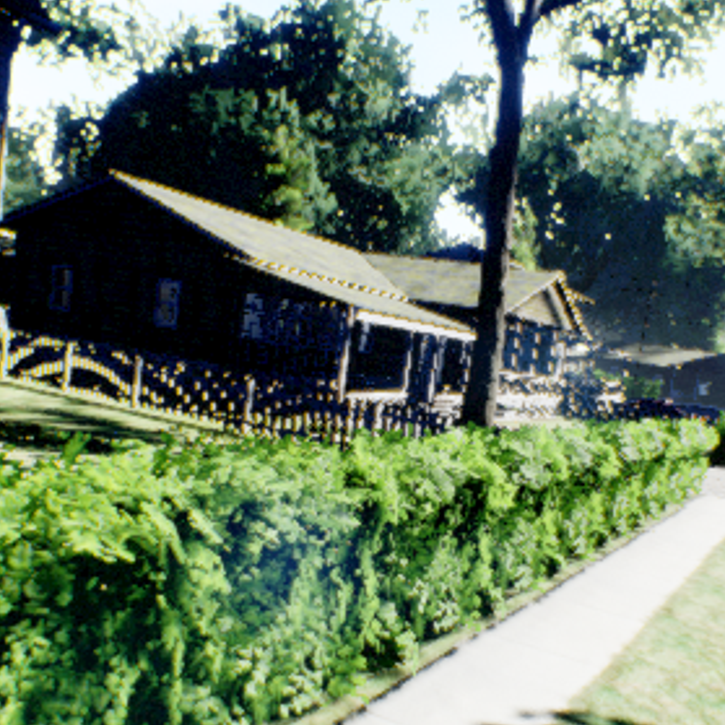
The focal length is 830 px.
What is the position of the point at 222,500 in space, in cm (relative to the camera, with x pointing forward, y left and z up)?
(432, 71, -73)

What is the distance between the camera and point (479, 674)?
6.46 m

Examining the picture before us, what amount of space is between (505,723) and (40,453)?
10.5 m

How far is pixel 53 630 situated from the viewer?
11.9 ft

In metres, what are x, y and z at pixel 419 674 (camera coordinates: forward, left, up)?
(6.32, -0.46, -2.49)

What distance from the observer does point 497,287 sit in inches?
679

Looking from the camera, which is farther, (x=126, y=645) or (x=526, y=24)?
(x=526, y=24)

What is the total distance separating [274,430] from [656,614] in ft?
39.5

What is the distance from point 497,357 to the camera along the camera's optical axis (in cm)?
1731

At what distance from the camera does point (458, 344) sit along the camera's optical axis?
4244 cm

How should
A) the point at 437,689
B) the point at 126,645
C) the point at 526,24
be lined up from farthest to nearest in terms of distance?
1. the point at 526,24
2. the point at 437,689
3. the point at 126,645

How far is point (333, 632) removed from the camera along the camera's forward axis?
5.55m

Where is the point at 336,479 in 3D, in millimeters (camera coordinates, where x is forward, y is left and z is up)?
(5085, 142, -740)

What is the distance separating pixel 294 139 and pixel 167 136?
10.3 meters

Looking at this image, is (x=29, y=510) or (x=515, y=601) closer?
(x=29, y=510)

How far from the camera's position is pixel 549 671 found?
6.69 metres

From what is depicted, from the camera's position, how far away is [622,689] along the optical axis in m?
6.45

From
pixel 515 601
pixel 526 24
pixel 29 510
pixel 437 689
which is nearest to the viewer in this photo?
pixel 29 510

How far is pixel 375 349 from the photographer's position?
3544cm

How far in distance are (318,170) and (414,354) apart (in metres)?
35.0

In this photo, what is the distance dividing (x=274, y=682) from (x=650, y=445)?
10.3 metres

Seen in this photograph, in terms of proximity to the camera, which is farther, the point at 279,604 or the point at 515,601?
the point at 515,601

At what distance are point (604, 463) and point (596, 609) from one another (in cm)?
283
